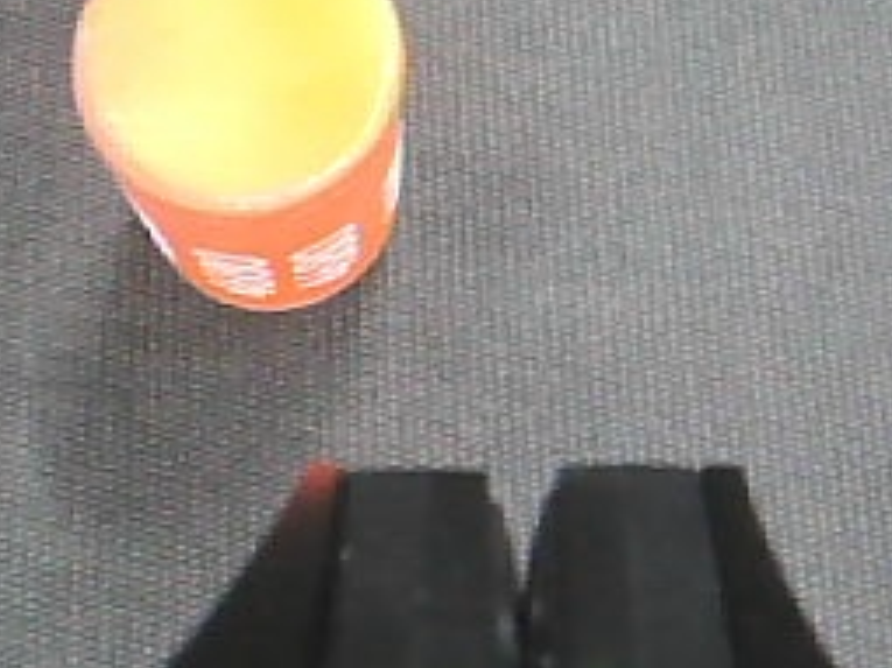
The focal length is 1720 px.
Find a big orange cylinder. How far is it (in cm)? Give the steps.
Location: (239, 54)
Edge pixels: (78, 108), (400, 108)
Size in pixels = 400 − 78 = 322 px
Actual size ≈ 4.4 cm
Distance = focal length × actual size ÷ size in pixels = 1720 × 4.4 ÷ 322 = 23.5 cm
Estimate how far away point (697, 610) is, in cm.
9.6
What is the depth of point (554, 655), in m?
0.09
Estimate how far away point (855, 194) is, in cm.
31.8
